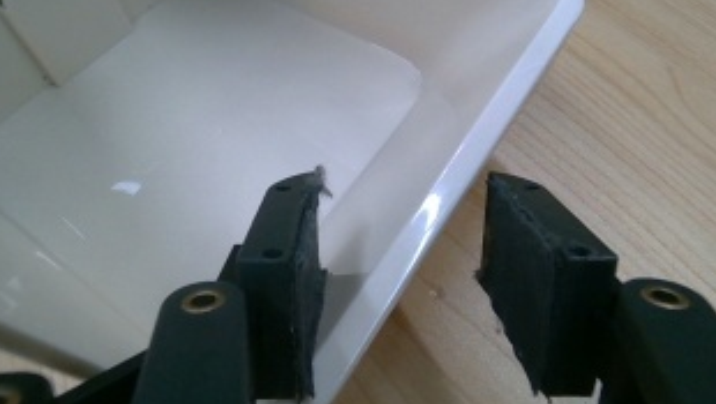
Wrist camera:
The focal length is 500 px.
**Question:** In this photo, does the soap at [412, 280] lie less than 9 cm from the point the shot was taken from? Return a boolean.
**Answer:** This photo doesn't show any soap.

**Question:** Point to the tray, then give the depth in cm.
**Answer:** [218, 109], 18.2 cm

